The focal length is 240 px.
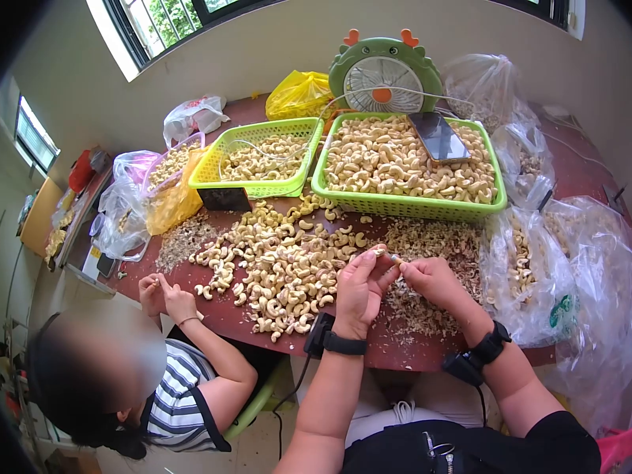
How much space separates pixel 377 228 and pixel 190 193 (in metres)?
0.48

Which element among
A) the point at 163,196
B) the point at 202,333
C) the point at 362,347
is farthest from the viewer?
the point at 163,196

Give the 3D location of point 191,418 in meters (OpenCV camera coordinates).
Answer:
(-0.204, 0.278, 0.264)

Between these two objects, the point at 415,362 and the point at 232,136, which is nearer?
the point at 415,362

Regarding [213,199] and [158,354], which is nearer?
[158,354]

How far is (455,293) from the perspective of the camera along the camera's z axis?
282 mm

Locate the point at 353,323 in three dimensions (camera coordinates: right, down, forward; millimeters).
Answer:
(51, 119, 317)

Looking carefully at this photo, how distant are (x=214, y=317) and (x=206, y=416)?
8.22 inches

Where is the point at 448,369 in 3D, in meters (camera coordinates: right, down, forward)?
(0.189, 0.191, 0.275)

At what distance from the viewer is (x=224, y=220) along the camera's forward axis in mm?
580

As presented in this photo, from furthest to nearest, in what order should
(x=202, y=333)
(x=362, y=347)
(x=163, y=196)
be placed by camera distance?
(x=163, y=196) → (x=202, y=333) → (x=362, y=347)

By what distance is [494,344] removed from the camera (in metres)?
0.24

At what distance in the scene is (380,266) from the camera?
0.37 meters

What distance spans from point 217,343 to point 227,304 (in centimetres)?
9.1

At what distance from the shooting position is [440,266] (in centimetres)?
30.6

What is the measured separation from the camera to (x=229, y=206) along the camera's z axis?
615 mm

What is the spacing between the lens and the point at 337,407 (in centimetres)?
27.7

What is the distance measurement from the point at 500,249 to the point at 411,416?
33.5 centimetres

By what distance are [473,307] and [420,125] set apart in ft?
1.50

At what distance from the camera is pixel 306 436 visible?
10.13 inches

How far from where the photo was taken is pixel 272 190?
0.54 meters

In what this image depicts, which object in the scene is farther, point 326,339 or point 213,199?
point 213,199

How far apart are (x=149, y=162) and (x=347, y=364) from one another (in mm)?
1005
